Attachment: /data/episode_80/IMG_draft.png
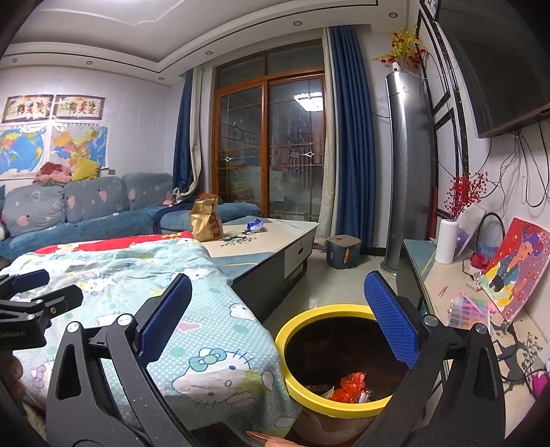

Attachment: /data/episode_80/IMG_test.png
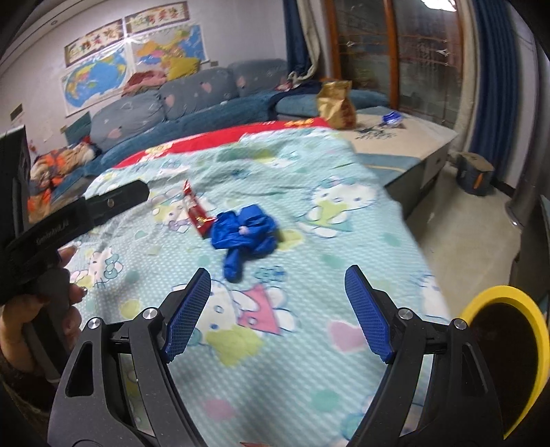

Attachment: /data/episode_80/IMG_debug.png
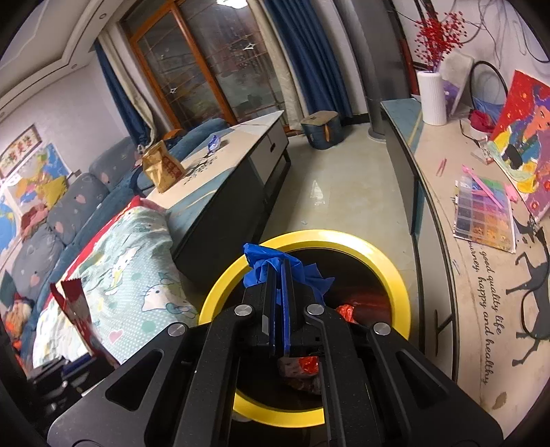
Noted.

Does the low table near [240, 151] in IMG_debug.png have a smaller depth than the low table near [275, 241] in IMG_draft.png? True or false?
true
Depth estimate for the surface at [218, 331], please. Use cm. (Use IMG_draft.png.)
around 26 cm
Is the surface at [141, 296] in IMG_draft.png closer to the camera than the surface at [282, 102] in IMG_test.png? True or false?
true
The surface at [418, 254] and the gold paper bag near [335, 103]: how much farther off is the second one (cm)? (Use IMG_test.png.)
around 65 cm
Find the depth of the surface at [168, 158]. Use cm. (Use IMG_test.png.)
around 45 cm
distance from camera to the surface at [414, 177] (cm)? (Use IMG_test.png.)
around 71 cm
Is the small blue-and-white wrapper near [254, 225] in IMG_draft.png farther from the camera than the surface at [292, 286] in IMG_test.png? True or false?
true
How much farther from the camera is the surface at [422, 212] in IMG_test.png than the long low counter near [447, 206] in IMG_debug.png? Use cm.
69 cm
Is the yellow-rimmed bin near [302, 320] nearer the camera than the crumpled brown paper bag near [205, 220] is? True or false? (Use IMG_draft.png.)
true
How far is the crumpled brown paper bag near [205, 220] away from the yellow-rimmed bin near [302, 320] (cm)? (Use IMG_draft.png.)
around 94 cm
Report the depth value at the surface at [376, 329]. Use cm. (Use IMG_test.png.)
around 7 cm
